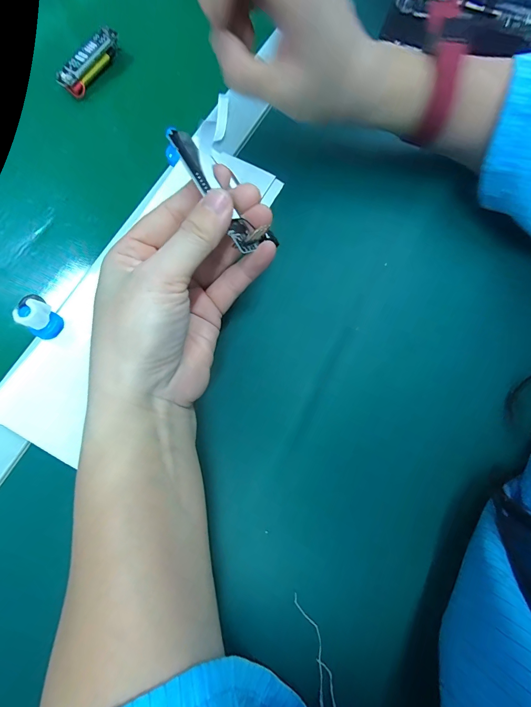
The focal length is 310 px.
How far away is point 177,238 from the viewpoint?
0.142 meters

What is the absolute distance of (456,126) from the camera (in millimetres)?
214

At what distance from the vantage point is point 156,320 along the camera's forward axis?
5.33 inches

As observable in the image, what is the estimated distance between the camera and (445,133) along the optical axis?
0.219 metres

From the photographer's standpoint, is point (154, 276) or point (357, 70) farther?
point (357, 70)

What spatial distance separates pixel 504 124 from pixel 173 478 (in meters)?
0.285

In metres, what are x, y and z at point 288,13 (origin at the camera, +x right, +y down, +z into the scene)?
(0.012, -0.177, 0.164)

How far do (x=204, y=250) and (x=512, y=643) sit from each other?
0.643ft

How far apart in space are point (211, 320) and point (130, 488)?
0.096 meters

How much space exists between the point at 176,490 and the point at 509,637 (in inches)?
5.49

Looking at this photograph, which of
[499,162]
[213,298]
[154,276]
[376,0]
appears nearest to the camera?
[154,276]

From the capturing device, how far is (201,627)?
0.134 metres

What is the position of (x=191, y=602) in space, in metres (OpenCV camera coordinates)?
(-0.031, 0.106, 0.134)

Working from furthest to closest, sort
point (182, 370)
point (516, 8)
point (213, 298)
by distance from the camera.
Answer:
point (516, 8), point (213, 298), point (182, 370)

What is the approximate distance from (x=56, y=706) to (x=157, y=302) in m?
0.151

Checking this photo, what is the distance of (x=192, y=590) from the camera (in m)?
0.137

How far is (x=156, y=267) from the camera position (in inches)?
5.35

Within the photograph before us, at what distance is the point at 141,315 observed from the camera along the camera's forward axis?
0.439ft

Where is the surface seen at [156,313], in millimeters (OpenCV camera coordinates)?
(-47, -17, 135)

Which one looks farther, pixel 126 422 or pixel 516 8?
pixel 516 8

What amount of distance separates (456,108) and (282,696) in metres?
0.360

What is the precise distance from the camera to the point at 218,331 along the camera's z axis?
18.8cm

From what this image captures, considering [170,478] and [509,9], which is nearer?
[170,478]
